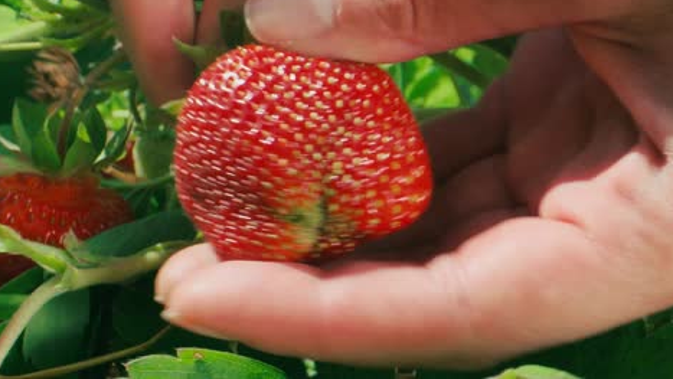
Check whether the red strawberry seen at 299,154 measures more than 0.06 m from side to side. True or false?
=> false
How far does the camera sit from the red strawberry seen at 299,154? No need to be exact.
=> 0.25 m
